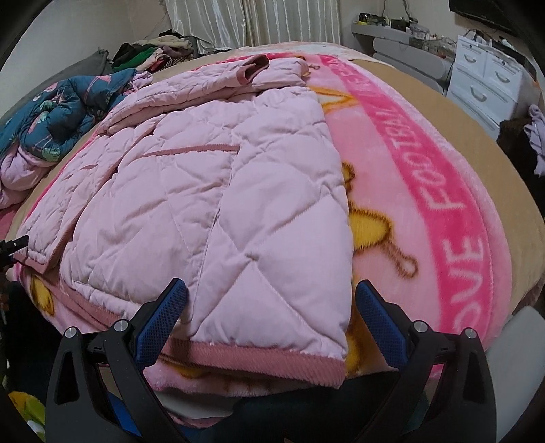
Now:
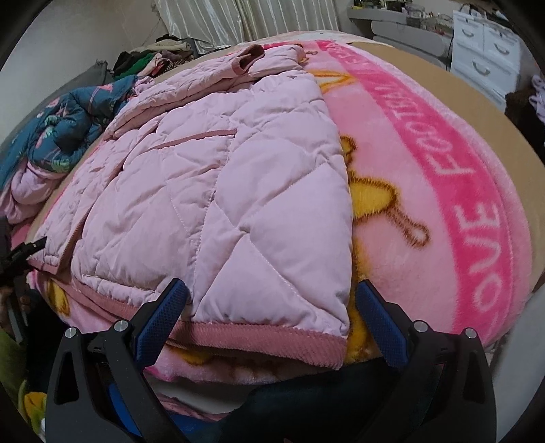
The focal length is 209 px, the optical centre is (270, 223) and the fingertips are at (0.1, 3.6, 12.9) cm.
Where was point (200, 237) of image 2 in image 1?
[203, 259]
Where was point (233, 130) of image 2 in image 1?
[235, 146]
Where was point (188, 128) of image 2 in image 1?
[188, 137]
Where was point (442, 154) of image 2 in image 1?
[436, 188]
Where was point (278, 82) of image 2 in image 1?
[282, 98]
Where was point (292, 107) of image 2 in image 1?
[297, 128]
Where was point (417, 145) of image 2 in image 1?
[412, 177]
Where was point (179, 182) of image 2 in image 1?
[181, 199]
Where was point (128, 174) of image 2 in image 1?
[124, 179]
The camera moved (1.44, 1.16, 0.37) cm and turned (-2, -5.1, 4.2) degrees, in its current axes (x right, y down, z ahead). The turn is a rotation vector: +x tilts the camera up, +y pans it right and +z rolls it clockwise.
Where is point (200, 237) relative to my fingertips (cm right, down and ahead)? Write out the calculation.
Match in image 1: (203, 259)
Lens distortion: small
Without the rotation = (203, 259) rotated by (2, 5.1, -4.2) degrees = (226, 255)
Shift in x = 226 − 200 = 26 px
Pixels from centre = 226 − 270 = -44 px
Depth = (focal length × move right − pixels from centre × move ahead) ÷ shift = (209 × 1.44 − (-44) × 0.37) ÷ 26 = (300.96 − (-16.28)) ÷ 26 = 317.24 ÷ 26 = 12.2 cm
Right of the camera ≈ -4.3 cm
Down from the camera ≈ 0.9 cm
From the fingertips = (right, down, depth) − fingertips = (-4.3, 0.9, 12.2) − (0.1, 3.6, 12.9) = (-4.4, -2.7, -0.7) cm
Between the fingers? no
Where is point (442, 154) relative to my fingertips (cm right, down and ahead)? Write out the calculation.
Match in image 1: (436, 188)
Lens distortion: too large to triangulate
Estimated depth ≈ 14.1 cm
Right of the camera ≈ 16.4 cm
Down from the camera ≈ -6.6 cm
From the fingertips = (right, down, depth) − fingertips = (16.4, -6.6, 14.1) − (0.1, 3.6, 12.9) = (16.3, -10.2, 1.2) cm
Between the fingers? no
